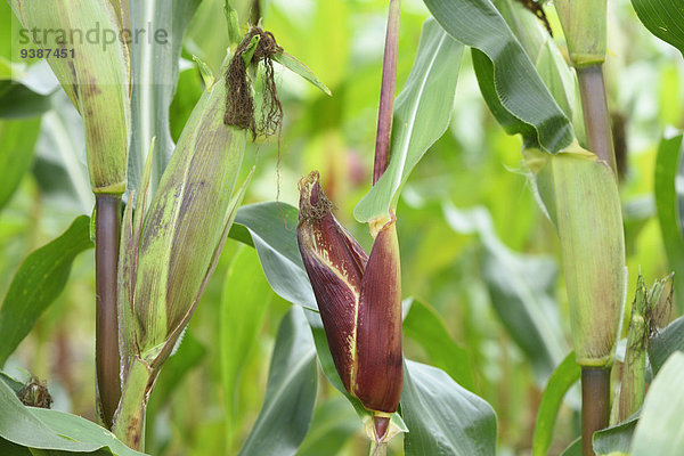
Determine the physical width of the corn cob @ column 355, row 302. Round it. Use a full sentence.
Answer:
For the corn cob @ column 355, row 302, the width is 5 cm.
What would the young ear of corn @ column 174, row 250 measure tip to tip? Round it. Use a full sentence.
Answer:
A ruler laid along the young ear of corn @ column 174, row 250 would read about 25 cm.
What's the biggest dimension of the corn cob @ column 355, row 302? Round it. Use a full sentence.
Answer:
From one end to the other, the corn cob @ column 355, row 302 is roughly 17 cm.
